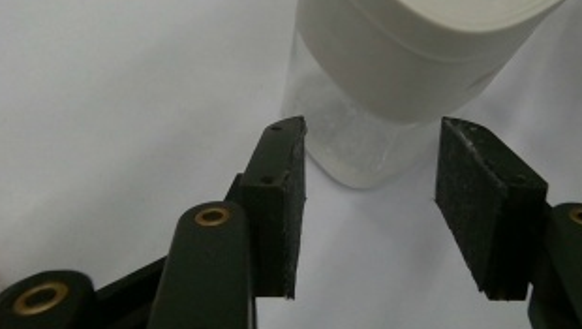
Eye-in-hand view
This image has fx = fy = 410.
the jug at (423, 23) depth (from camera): 11.3 cm
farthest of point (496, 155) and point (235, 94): point (235, 94)
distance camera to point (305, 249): 18.7 cm
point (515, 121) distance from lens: 23.0 cm
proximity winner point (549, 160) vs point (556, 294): point (556, 294)
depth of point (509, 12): 11.3 cm
